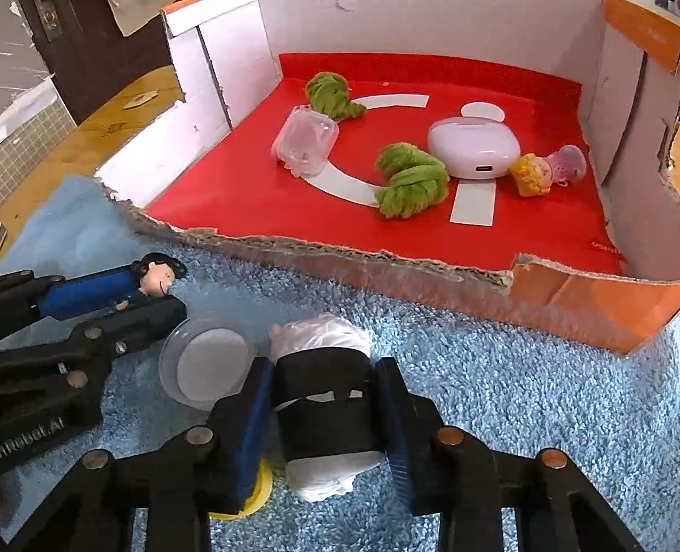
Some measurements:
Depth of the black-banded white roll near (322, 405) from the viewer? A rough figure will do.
~10 centimeters
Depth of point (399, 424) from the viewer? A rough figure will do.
~8 centimeters
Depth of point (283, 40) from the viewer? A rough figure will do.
~26 centimeters
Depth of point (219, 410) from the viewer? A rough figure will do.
~9 centimeters
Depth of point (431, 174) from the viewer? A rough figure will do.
~15 centimeters
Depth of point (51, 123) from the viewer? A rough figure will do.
~74 centimeters
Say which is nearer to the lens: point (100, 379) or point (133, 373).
point (100, 379)
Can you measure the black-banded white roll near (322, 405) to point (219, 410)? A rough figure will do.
~3 centimeters
